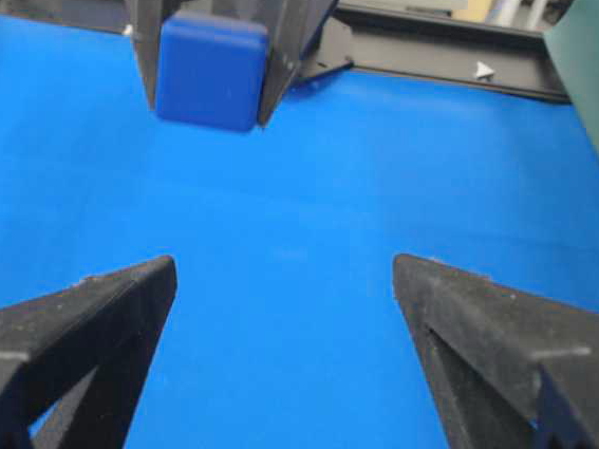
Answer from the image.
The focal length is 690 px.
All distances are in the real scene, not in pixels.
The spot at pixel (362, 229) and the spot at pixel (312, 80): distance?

The distance is about 22.4 cm.

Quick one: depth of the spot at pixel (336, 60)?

75.3 cm.

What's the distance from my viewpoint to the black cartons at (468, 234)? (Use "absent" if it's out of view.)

absent

